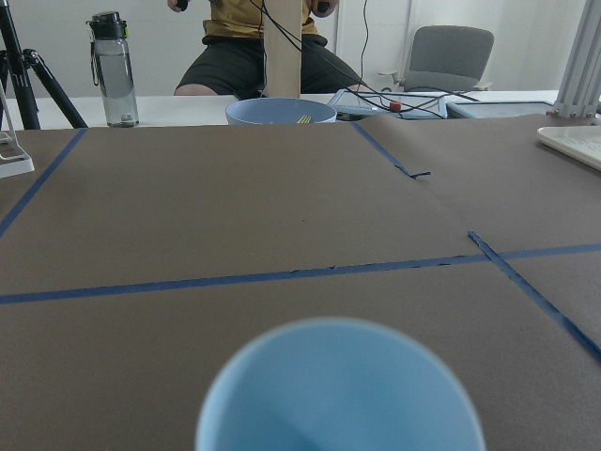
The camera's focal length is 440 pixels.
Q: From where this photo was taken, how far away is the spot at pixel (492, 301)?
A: 0.306 meters
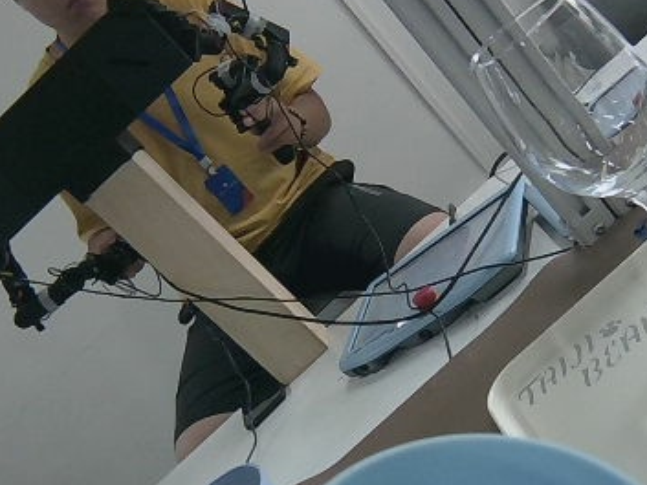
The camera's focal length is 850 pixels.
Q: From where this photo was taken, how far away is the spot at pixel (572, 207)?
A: 0.634 meters
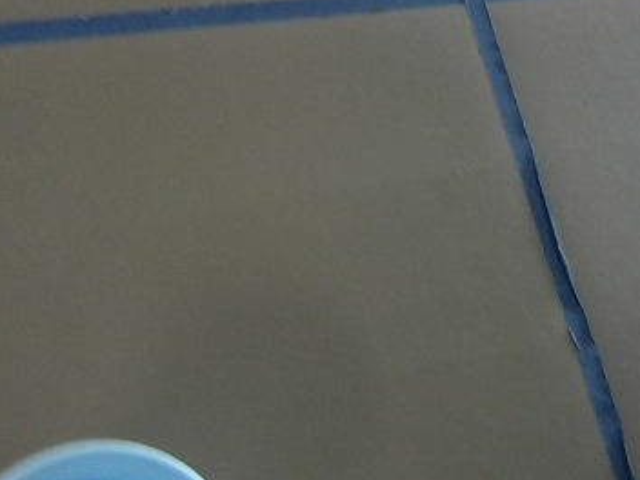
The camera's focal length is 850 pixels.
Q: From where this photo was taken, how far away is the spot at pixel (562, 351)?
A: 0.334 meters
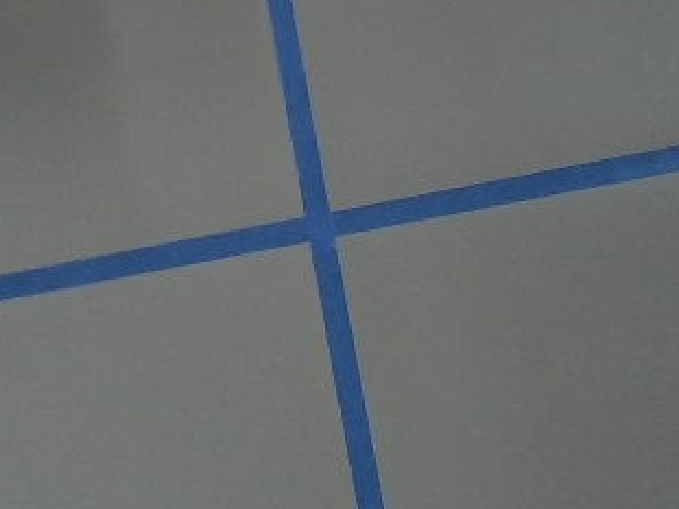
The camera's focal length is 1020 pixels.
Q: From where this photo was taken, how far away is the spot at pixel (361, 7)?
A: 0.397 meters
